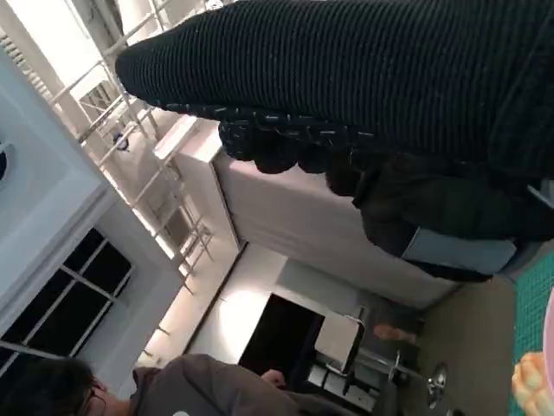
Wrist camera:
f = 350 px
- Depth of the point near (200, 391) from the viewer? Reply in plain English.
- It's 732 millimeters away.
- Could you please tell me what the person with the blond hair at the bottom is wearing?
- The hair is dark, not blond; the top is dark.
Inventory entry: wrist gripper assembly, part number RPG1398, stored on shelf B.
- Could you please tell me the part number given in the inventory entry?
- The part number is RPG1398.
- Give me the depth of the point near (346, 78). Reply in plain English.
- It's roughly 59 millimeters from the lens.
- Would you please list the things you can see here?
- I can see a black ribbed object, a person, white railings, a window-like panel with bars, pale walls and a green surface at the right edge.
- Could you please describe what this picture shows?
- It is a tilted indoor view with a large black ribbed object across the top, a dark-haired person in dark clothing at the bottom, and white walls and metal railings behind.
